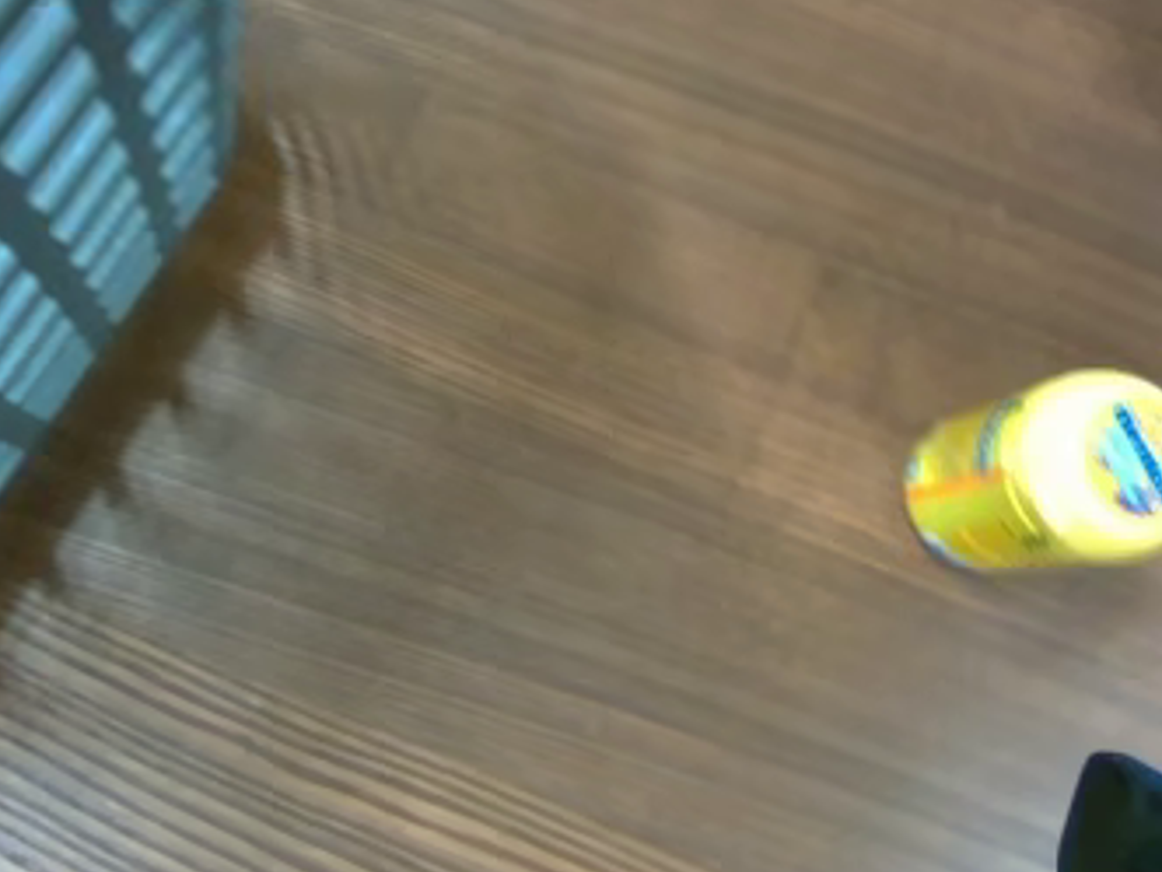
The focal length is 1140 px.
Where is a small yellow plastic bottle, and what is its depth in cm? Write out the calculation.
Position in the image: (1051, 478)
Opposite edges: (1051, 381), (1061, 563)
Size in pixels = √((1061 - 1051)² + (563 - 381)²) = 182 px
True size ≈ 5.5 cm
Distance from the camera = focal length · true size / size in pixels = 1140 · 5.5 / 182 = 34.5 cm
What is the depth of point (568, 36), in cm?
44.0
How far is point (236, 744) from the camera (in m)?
0.38
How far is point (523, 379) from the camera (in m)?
0.41
